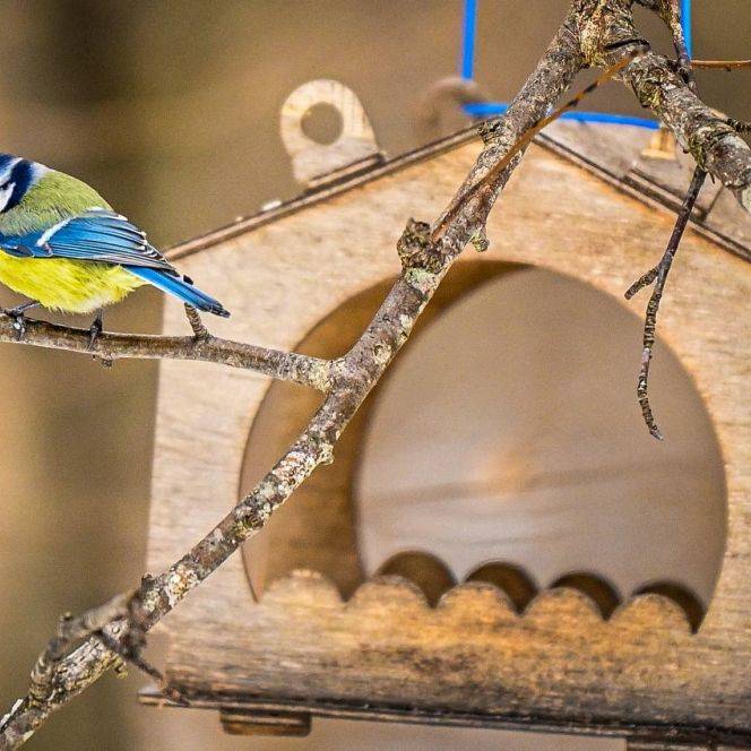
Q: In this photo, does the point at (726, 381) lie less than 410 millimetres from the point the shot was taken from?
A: no
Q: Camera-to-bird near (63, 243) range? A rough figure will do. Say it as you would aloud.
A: six hundred fifty-eight millimetres
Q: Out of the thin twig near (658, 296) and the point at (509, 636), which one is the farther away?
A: the point at (509, 636)
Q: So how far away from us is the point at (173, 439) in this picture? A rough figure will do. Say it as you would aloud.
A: seven hundred thirty-nine millimetres
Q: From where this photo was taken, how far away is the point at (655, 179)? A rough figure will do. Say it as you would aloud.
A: six hundred ninety millimetres
